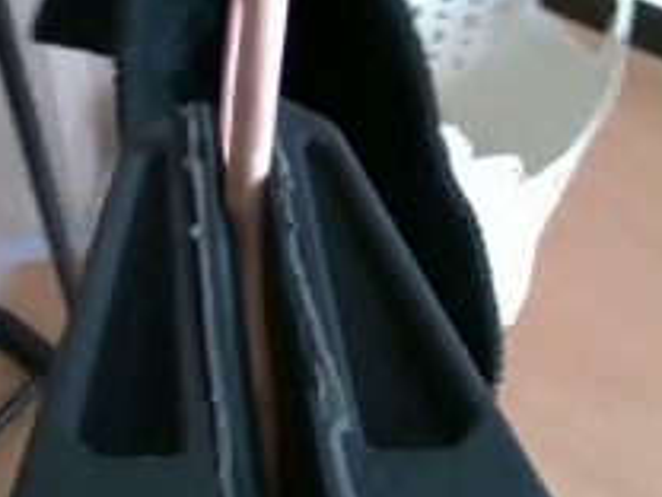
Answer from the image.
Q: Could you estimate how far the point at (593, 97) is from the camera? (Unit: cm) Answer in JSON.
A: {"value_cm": 124.8}
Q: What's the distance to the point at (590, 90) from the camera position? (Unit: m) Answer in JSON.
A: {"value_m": 1.251}
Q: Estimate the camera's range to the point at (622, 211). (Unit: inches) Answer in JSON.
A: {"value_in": 60.2}
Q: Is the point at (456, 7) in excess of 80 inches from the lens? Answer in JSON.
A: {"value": false}
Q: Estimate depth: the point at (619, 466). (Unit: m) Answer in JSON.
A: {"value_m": 1.294}
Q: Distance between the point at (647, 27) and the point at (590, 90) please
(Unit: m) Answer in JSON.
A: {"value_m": 0.509}
